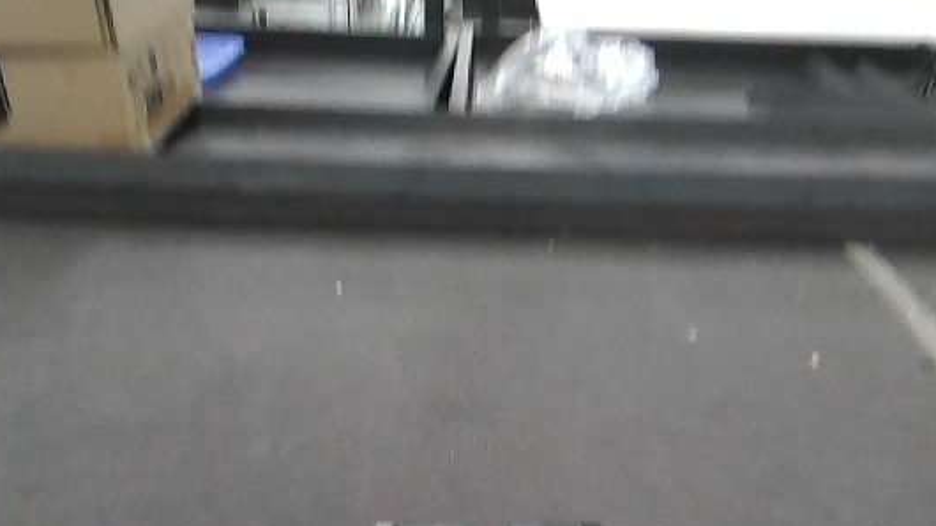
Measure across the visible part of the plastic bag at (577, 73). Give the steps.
Physical size ≈ 28.8 cm
Endpoints: (495, 68), (657, 78)
Size in pixels = sqrt((657 - 495)^2 + (78 - 68)^2) = 162 px
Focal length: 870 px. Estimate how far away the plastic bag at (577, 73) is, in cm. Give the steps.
Distance = focal length * physical size / size in pixels = 870 * 28.8 / 162 = 154.7 cm
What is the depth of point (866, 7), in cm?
209.4
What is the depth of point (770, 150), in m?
1.078
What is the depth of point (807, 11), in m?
2.045
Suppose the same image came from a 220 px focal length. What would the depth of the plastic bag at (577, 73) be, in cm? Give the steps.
Distance = focal length * physical size / size in pixels = 220 * 28.8 / 162 = 39.1 cm
